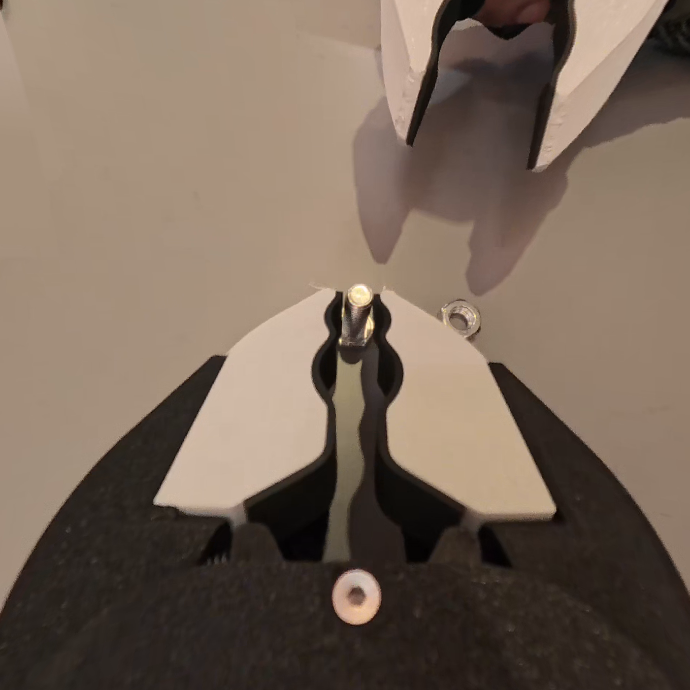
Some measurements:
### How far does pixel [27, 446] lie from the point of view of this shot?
Pixel [27, 446] sits about 5.9 inches away.

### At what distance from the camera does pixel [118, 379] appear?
Depth: 6.2 inches.

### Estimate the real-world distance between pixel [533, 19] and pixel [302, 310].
Around 7.0 inches.

